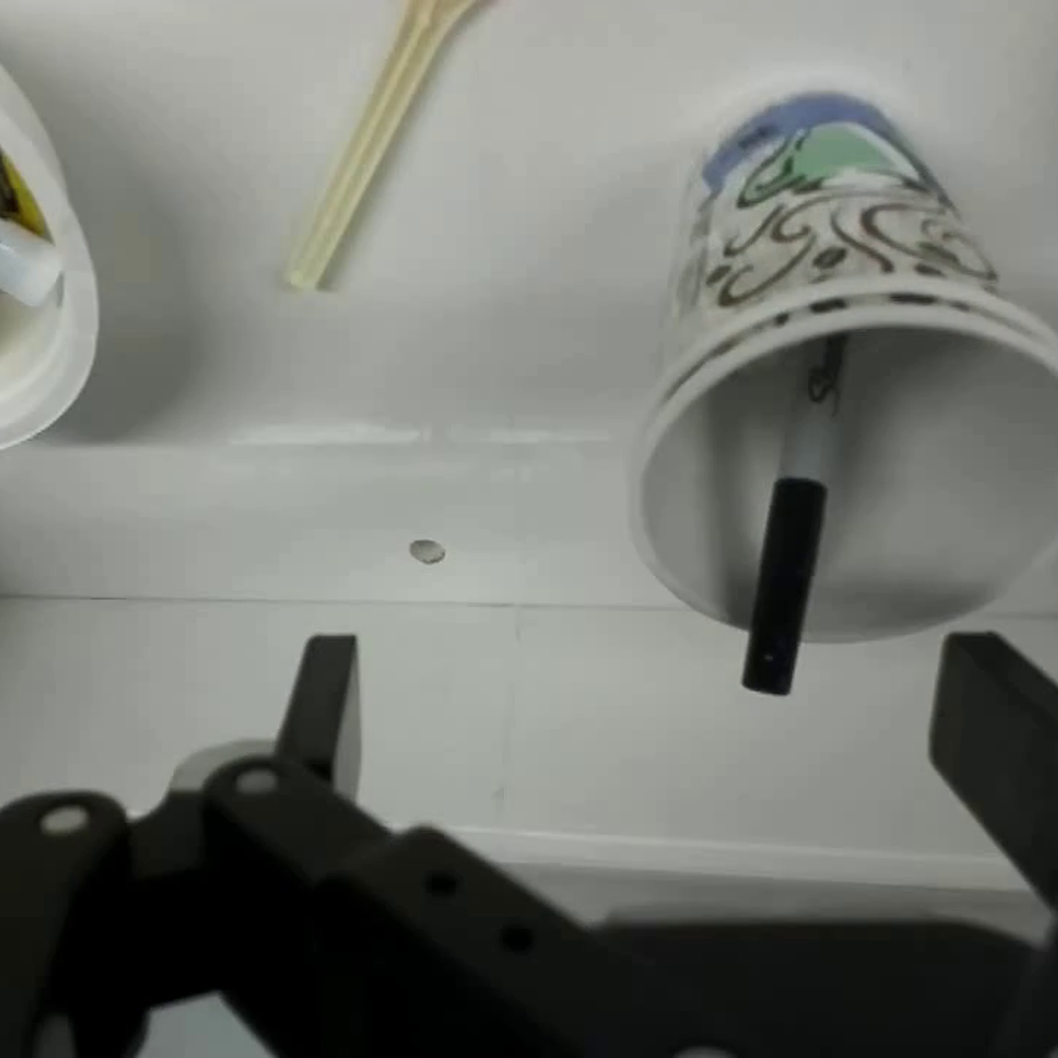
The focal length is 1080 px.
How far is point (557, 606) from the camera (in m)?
0.449
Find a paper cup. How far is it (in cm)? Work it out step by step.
Position in the image: (832, 252)
Edges: (635, 540), (990, 264)
Size in pixels = √((990 - 635)² + (540 - 264)²) = 450 px
Real size ≈ 8.5 cm
Depth = focal length × real size / size in pixels = 1080 × 8.5 / 450 = 20.4 cm
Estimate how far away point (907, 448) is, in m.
0.254
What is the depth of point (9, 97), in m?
0.267
